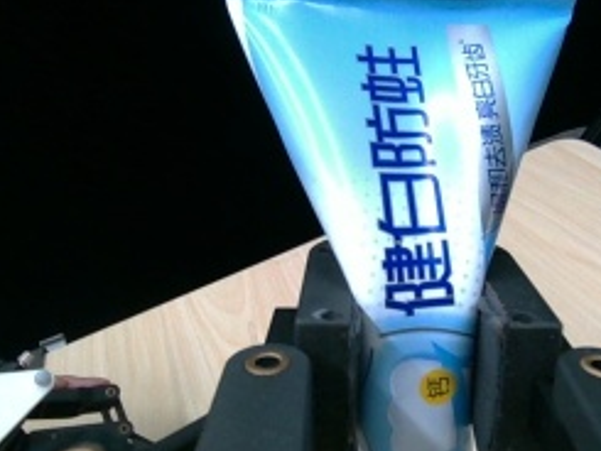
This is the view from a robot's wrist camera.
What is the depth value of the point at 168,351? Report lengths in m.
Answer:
0.405 m
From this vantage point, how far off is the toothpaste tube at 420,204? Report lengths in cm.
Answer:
8.0 cm
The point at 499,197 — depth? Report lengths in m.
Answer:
0.081 m
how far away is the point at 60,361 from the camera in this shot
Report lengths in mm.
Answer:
430 mm
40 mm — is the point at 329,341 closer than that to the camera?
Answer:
no
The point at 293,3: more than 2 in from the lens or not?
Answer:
yes
